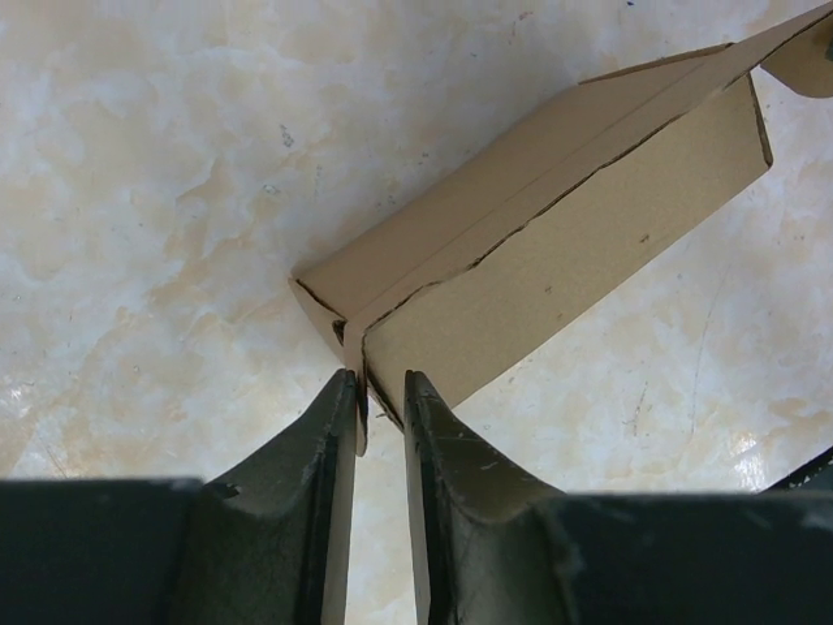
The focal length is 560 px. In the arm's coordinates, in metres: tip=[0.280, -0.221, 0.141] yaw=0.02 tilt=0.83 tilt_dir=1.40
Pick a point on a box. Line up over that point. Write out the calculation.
Box: at (445, 293)
Going straight down, the gripper lands at: (324, 338)
Gap right in the picture ~ 0.027 m
Gap up in the picture ~ 0.023 m
Picture right, in the arm's axes = (cos(yaw), sin(yaw)) = (cos(0.02), sin(0.02)) = (1.000, 0.020)
Picture up, in the arm's axes = (-sin(yaw), cos(yaw)) = (-0.020, 1.000)
Move = gap right * picture right + gap up * picture up = 0.027 * (1.000, 0.020) + 0.023 * (-0.020, 1.000) = (0.027, 0.024) m
New position = tip + move = (0.280, -0.221) + (0.027, 0.024) = (0.307, -0.197) m
Distance to move = sqrt(0.027**2 + 0.024**2) = 0.036 m
Lined up already (within 0.02 m)? 0.036 >= 0.02, so no
